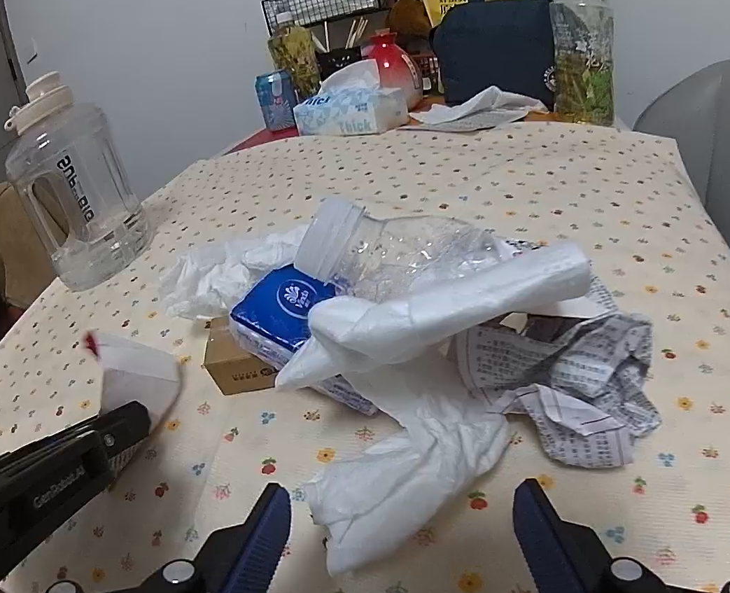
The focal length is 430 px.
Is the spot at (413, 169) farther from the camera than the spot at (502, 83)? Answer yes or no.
no

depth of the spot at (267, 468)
17.1 centimeters, roughly.

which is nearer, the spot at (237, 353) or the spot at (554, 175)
Looks like the spot at (237, 353).

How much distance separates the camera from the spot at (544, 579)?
Close to 7.5 centimeters.

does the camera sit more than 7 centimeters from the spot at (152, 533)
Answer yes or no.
yes

